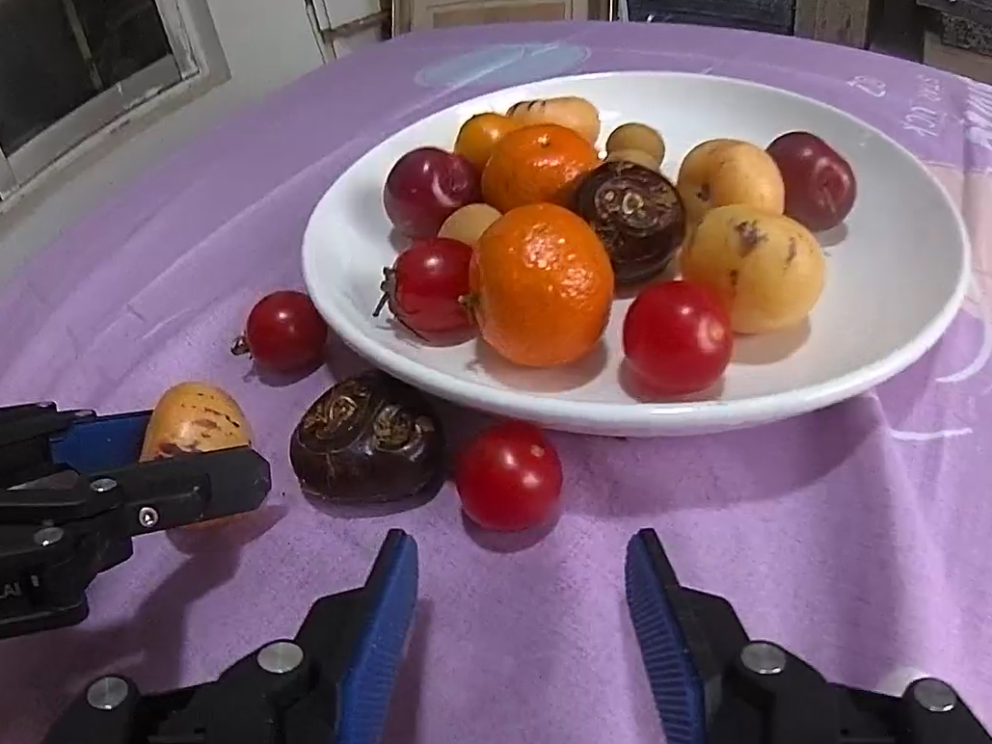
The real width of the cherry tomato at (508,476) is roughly 2.6 cm.
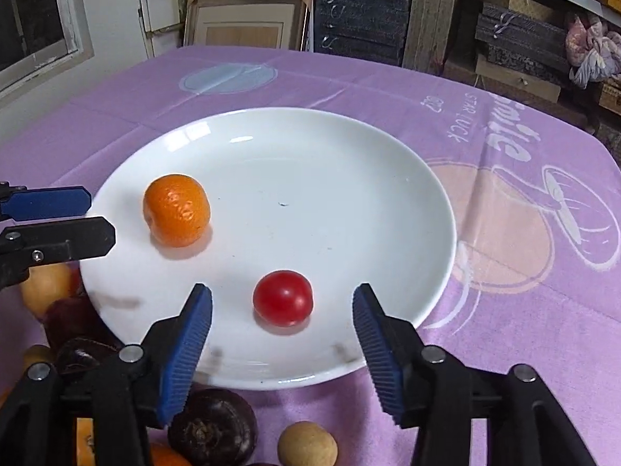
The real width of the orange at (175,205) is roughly 4.3 cm.
